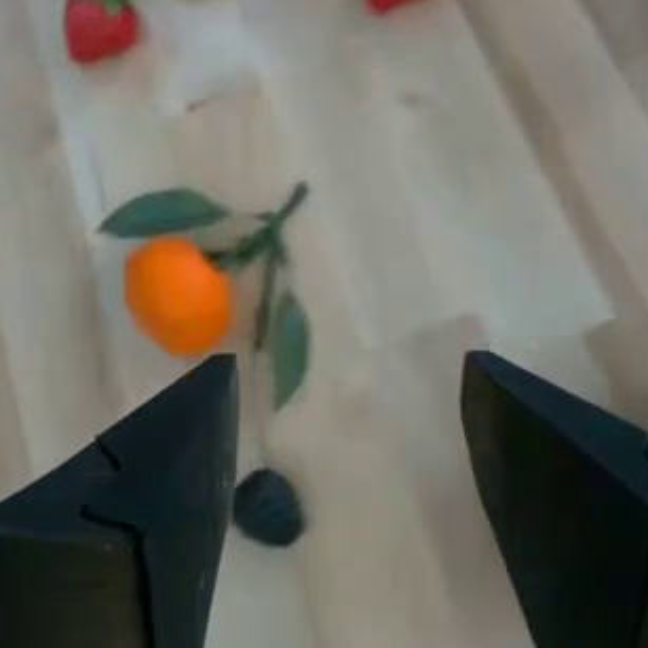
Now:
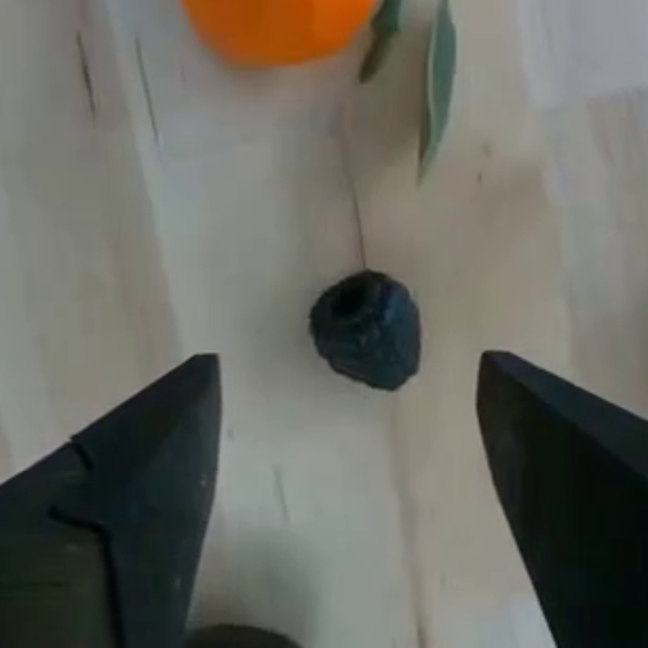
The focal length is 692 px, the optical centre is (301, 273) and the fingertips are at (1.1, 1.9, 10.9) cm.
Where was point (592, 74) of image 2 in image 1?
[397, 323]
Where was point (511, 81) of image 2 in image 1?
[346, 336]
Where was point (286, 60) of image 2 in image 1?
[192, 349]
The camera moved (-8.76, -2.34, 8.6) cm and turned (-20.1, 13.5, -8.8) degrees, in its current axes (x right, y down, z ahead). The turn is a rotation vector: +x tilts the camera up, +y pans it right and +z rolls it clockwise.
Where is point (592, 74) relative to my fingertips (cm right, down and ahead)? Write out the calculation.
Match in image 1: (397, 323)
Lens distortion: small
Without the rotation = (397, 323) rotated by (20.1, -13.5, 8.8) degrees = (243, 77)
Parallax in x = 243 - 592 = -349 px
Pixels from centre = 243 - 301 = -58 px
Depth = (focal length · move right - pixels from centre · move ahead) / parallax = (692 · (-8.76) - (-58) · 8.6) / (-349) = (-6061.92 - (-498.8)) / (-349) = -5563.12 / (-349) = 15.9 cm
Right of the camera = (x - centre x) · depth / focal length = (592 - 301) · 15.9 / 692 = 6.7 cm
Down from the camera = (y - centre y) · depth / focal length = (74 - 273) · 15.9 / 692 = -4.6 cm
Offset = (right, down, depth) - fingertips = (6.7, -4.6, 15.9) - (1.1, 1.9, 10.9) = (5.6, -6.5, 5.0) cm
Between the fingers? no
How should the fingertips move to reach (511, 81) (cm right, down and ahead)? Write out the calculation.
Match in image 1: (346, 336)
Lens distortion: small
Without the rotation = (346, 336) rotated by (20.1, -13.5, 8.8) degrees = (188, 81)
Parallax in x = 188 - 511 = -323 px
Pixels from centre = 188 - 301 = -113 px
Depth = (focal length · move right - pixels from centre · move ahead) / parallax = (692 · (-8.76) - (-113) · 8.6) / (-323) = (-6061.92 - (-971.8)) / (-323) = -5090.12 / (-323) = 15.8 cm
Right of the camera = (x - centre x) · depth / focal length = (511 - 301) · 15.8 / 692 = 4.8 cm
Down from the camera = (y - centre y) · depth / focal length = (81 - 273) · 15.8 / 692 = -4.4 cm
Offset = (right, down, depth) - fingertips = (4.8, -4.4, 15.8) - (1.1, 1.9, 10.9) = (3.7, -6.3, 4.9) cm
Between the fingers? no
